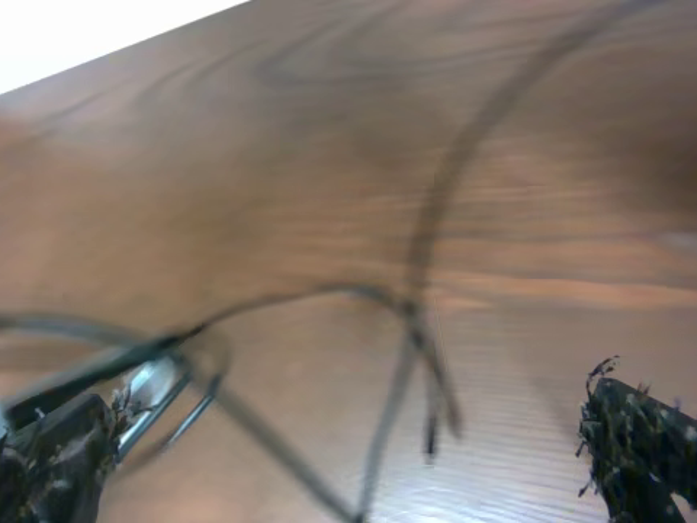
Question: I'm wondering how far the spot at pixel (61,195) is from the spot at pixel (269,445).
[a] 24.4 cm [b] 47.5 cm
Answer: b

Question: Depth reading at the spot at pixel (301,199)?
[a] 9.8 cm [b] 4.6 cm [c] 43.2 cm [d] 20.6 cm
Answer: c

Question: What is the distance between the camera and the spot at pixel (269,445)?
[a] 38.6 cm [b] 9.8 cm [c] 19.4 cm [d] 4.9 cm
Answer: a

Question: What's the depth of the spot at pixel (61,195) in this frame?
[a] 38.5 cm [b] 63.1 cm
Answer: b

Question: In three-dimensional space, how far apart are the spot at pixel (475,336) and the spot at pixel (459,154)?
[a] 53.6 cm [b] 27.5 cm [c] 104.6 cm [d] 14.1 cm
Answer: d

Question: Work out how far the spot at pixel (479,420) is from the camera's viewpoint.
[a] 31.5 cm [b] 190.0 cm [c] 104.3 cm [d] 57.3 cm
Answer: a

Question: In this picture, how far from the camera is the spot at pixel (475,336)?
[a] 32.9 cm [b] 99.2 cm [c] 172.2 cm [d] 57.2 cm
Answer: a

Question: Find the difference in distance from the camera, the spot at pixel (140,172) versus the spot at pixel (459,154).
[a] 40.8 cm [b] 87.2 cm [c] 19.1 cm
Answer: c

